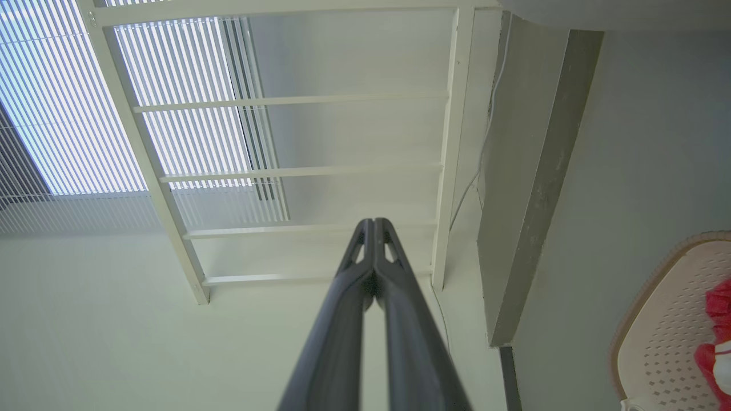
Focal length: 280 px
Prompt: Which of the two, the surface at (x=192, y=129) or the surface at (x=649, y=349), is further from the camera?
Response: surface at (x=192, y=129)

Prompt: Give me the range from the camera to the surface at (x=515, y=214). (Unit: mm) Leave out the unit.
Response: 754

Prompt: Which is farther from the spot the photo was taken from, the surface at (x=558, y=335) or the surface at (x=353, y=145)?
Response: surface at (x=353, y=145)

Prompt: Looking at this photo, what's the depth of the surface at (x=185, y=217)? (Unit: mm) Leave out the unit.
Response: 1025

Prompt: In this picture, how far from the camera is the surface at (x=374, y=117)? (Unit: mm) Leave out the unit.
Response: 960

